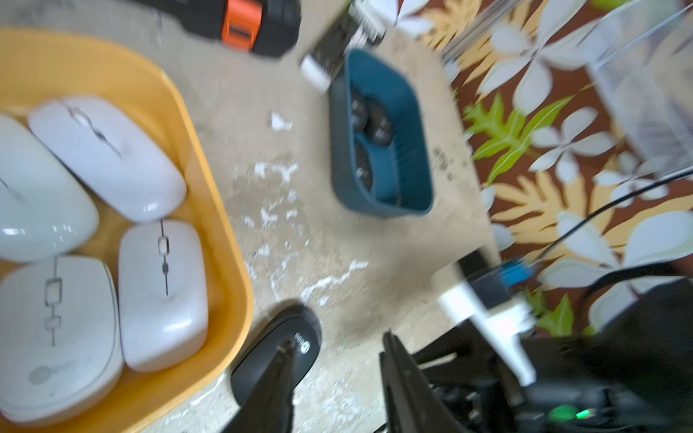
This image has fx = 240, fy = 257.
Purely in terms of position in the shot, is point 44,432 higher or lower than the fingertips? Lower.
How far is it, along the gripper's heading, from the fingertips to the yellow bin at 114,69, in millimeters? 154 millimeters.
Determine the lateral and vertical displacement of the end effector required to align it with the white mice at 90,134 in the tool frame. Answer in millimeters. 198 millimeters to the left, 53 millimeters up.
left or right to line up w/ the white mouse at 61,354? Left.
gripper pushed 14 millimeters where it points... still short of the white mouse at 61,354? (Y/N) Y.
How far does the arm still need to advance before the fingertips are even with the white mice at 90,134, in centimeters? 13.2 centimeters.
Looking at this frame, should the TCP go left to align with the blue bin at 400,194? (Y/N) N.
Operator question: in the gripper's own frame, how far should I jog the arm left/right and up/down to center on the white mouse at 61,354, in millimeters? 177 millimeters to the left, 55 millimeters down.
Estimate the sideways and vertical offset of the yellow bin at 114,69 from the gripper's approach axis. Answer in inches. 7.1 inches to the left, 3.8 inches up.
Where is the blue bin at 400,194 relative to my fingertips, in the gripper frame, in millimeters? 99 millimeters to the right, 78 millimeters down, 329 millimeters forward.
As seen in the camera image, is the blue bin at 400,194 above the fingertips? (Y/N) Y.
